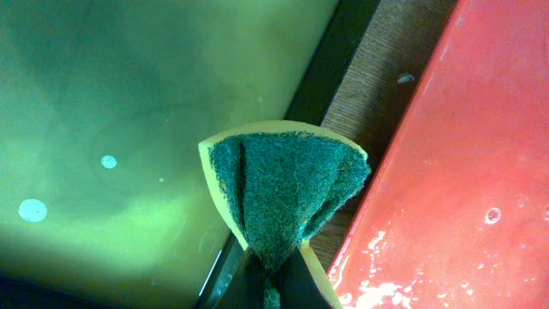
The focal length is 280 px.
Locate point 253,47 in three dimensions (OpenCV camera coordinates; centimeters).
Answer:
(-1.1, -5.5, 14.3)

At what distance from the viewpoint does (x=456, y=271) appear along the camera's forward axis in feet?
0.618

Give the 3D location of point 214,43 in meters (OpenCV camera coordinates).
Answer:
(-0.031, -0.056, 0.140)

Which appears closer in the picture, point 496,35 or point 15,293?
point 15,293

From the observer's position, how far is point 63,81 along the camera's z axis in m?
0.132

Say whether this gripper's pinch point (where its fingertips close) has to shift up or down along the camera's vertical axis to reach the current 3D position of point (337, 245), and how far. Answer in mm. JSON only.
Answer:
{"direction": "down", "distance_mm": 23}

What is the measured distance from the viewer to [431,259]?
18.3cm

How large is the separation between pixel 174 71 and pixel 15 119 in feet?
0.255

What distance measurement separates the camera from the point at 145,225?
150 millimetres

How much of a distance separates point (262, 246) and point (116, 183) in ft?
0.340

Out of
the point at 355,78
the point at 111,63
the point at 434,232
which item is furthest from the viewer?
the point at 434,232

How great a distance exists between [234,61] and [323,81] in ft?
0.156

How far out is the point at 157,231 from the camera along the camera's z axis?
0.496 feet

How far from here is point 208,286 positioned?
0.160 meters

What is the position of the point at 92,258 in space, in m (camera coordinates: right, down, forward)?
(-0.098, 0.056, 0.148)

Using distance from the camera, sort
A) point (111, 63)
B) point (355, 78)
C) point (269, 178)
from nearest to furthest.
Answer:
point (269, 178) < point (111, 63) < point (355, 78)

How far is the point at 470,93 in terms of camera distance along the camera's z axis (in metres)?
0.168

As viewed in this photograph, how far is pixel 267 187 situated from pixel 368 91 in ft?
0.354

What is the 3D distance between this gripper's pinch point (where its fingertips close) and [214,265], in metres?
0.079

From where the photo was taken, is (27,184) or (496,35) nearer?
(27,184)

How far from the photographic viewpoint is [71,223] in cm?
14.3

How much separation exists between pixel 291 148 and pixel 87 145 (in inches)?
4.51

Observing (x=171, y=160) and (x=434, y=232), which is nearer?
(x=171, y=160)

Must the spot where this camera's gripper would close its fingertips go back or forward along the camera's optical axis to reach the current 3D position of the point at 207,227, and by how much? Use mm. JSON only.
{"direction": "forward", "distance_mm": 60}

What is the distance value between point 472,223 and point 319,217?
0.509ft

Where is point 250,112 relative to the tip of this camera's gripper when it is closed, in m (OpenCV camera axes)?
(-0.013, -0.057, 0.053)

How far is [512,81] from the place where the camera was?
17.1 centimetres
